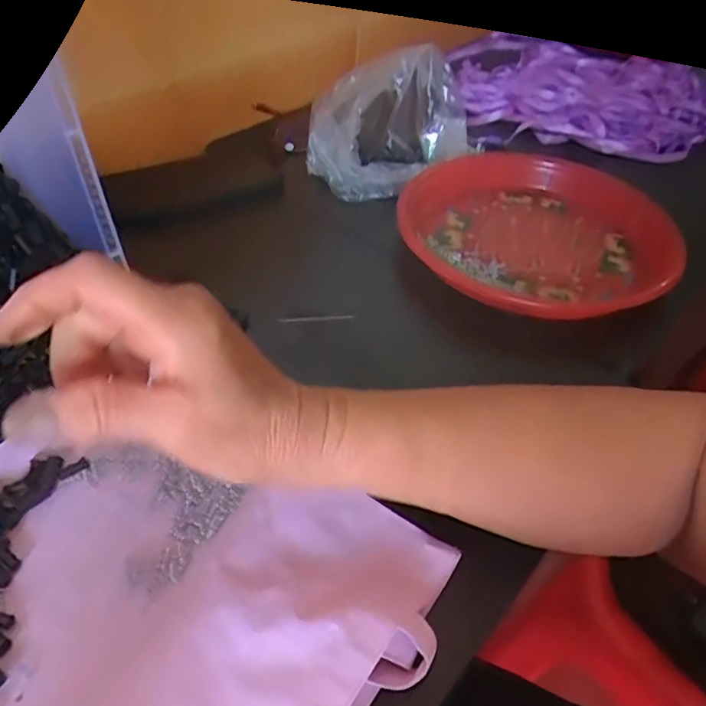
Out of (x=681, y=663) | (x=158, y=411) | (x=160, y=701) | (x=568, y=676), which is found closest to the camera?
(x=158, y=411)

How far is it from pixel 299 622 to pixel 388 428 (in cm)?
9.7

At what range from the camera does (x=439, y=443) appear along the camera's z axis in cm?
27.9

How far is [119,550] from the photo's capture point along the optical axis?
0.32 meters

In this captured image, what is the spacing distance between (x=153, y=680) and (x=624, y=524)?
0.767 ft

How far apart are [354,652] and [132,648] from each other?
0.333 ft

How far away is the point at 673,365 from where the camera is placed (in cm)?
126.3

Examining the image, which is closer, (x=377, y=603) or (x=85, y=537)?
(x=377, y=603)

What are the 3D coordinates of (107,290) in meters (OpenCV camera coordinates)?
(-0.093, -0.024, 0.227)

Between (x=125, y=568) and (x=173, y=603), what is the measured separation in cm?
4.0

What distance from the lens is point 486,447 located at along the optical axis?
279 millimetres

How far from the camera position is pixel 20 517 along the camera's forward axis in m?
0.32

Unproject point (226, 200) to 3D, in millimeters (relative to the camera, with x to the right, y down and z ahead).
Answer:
(-135, -163, 637)

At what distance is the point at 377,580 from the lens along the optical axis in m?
0.30

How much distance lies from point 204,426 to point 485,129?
610mm

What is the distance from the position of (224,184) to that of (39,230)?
246 mm

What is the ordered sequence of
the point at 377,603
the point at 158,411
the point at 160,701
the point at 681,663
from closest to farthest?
the point at 158,411 < the point at 160,701 < the point at 377,603 < the point at 681,663

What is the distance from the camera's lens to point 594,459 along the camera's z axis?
288mm

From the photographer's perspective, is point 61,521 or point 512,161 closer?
point 61,521

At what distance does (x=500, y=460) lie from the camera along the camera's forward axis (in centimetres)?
27.9

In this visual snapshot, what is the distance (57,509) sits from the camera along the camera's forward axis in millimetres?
331

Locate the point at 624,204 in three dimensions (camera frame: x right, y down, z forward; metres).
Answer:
(0.249, -0.136, 0.549)
